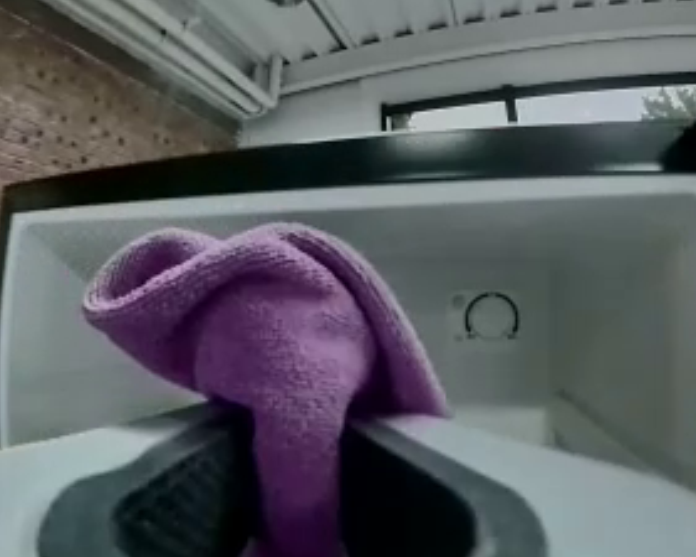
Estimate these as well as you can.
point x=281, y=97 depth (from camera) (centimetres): 261.2
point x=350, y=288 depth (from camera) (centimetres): 9.9
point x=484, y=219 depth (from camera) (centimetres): 13.4
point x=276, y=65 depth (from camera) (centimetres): 235.2
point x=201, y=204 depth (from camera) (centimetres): 13.5
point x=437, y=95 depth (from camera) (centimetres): 238.7
